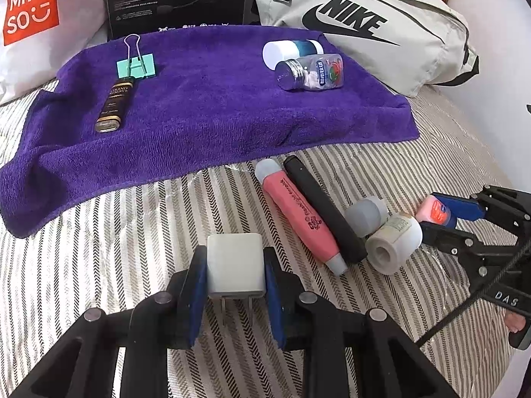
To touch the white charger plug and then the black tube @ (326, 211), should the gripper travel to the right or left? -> right
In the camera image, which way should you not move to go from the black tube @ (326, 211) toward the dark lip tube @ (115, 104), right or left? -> right
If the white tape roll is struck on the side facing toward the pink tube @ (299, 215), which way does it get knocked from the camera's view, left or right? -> right
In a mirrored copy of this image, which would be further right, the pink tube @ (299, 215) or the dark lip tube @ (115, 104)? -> the dark lip tube
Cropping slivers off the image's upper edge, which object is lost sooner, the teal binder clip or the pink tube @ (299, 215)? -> the teal binder clip
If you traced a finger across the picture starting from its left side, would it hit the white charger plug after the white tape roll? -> no
